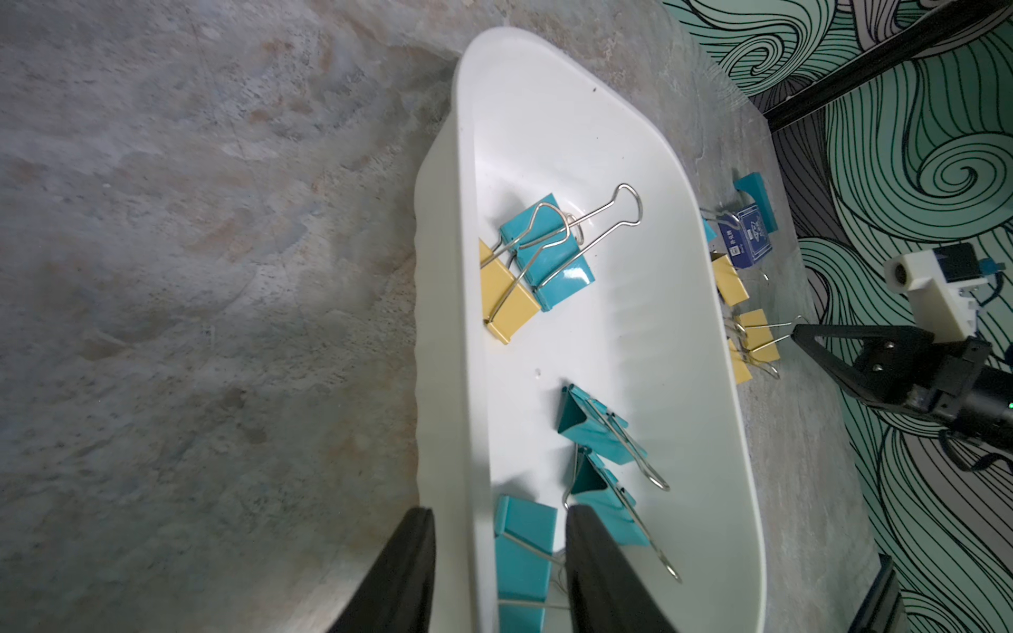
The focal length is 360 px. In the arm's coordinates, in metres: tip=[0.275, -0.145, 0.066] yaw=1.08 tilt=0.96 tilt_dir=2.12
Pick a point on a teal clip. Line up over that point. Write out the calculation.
Teal clip: pixel (524, 547)
Going straight down, the gripper lands at: (500, 523)
Gap right in the picture ~ 0.038 m
Gap up in the picture ~ -0.017 m
Picture right, in the arm's axes = (cos(yaw), sin(yaw)) = (cos(1.08), sin(1.08)) = (0.471, 0.882)
Picture up, in the arm's axes = (-sin(yaw), cos(yaw)) = (-0.882, 0.471)
Move = gap right * picture right + gap up * picture up = 0.038 * (0.471, 0.882) + (-0.017) * (-0.882, 0.471) = (0.033, 0.026) m
Goal = tip + move = (0.275, -0.145) + (0.033, 0.026) = (0.308, -0.119) m
Length of the move = sqrt(0.033**2 + 0.026**2) = 0.042 m
Lined up before the move (within 0.02 m)? 0.042 >= 0.02, so no
